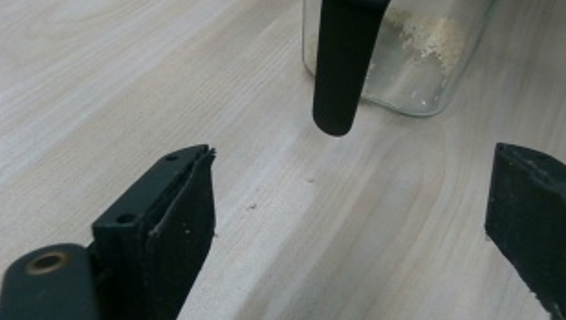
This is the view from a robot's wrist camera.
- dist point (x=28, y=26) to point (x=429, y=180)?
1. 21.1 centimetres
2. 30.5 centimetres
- 1.
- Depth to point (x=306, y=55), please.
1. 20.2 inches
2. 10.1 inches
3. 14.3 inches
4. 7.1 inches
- 4.
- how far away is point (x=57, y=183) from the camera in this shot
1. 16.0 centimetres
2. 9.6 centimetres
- 1.
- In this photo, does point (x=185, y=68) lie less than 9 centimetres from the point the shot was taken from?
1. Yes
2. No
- 2.
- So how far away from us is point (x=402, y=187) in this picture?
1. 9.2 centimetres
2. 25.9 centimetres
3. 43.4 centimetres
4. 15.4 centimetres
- 4.
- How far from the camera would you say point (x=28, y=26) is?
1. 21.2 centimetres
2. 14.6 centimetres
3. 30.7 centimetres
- 1.
